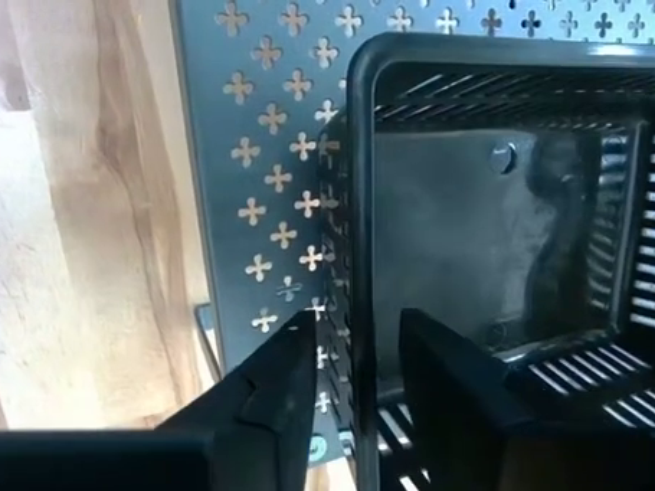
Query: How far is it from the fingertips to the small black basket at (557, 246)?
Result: Approx. 10.7 centimeters
